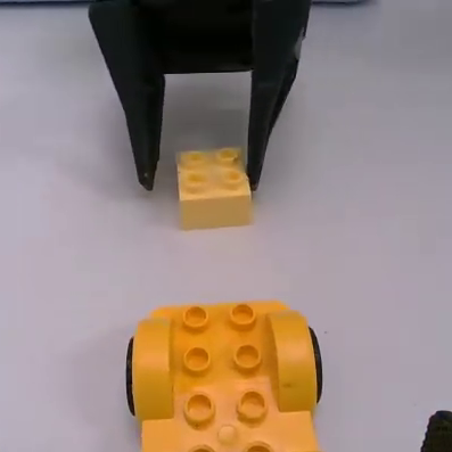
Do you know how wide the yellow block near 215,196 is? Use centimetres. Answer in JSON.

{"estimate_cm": 3.1}

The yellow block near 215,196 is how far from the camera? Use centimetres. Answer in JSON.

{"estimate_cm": 19.7}

